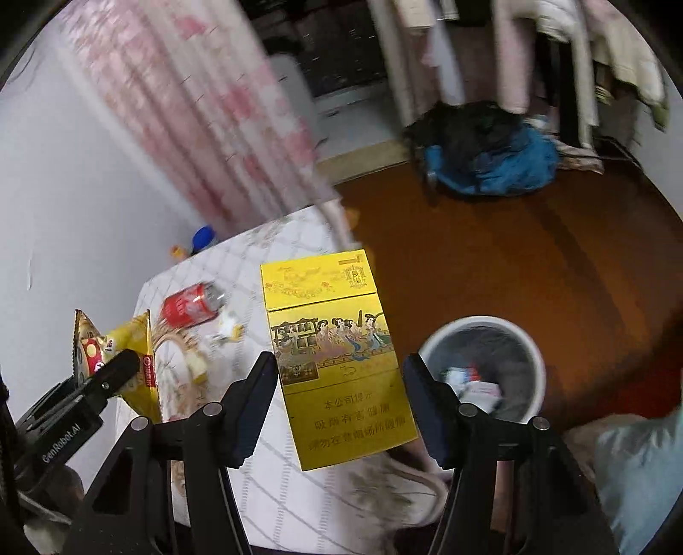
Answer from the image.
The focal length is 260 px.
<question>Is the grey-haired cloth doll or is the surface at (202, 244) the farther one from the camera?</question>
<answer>Grey-haired cloth doll not visible</answer>
<question>How far into the scene is the yellow carton, counting from the camera in millimetres?</question>
<answer>109 mm</answer>
<question>Where in the image do you see the part-filled bin, and how far from the camera (in millimetres)?</question>
<answer>(484, 366), 543 mm</answer>
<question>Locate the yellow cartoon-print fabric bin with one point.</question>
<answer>No yellow cartoon-print fabric bin in view</answer>
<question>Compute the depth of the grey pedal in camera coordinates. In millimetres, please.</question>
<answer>Not in the image</answer>
